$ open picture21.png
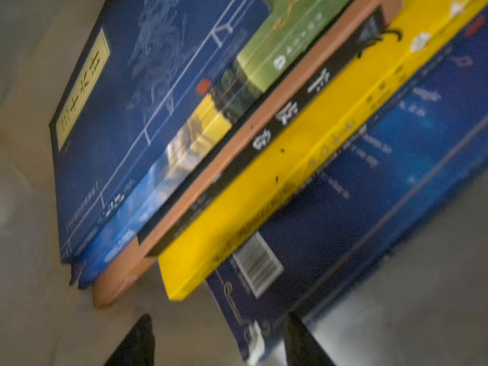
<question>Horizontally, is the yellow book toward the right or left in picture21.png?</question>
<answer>right</answer>
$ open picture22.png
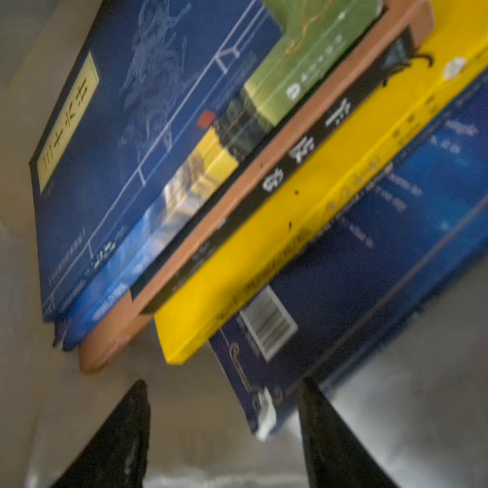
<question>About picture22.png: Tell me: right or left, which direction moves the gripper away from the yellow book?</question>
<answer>left</answer>
